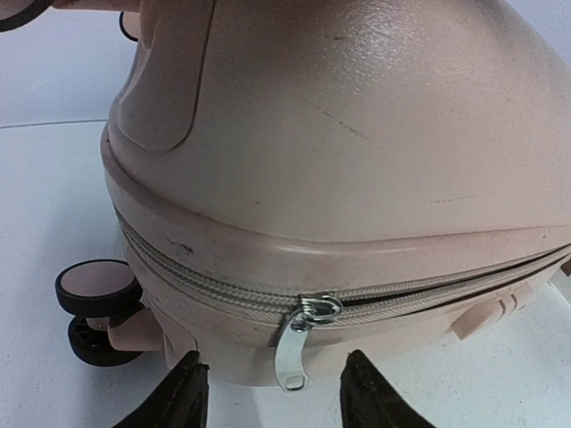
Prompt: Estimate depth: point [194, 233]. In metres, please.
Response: 0.074 metres.

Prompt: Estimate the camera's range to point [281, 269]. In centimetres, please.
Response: 7.8 centimetres.

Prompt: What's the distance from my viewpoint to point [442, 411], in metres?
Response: 0.169 metres.

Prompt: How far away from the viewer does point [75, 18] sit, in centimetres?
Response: 35.4 centimetres.

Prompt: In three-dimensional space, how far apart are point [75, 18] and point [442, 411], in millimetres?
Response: 676 millimetres.

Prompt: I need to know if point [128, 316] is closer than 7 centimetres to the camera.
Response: No.

